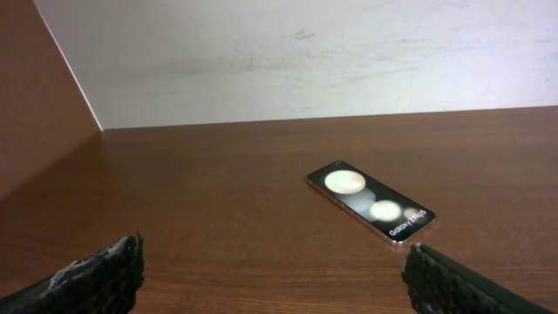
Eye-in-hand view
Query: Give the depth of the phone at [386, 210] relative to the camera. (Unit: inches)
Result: roughly 13.5 inches
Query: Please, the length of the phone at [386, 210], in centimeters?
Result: roughly 16.2 centimeters
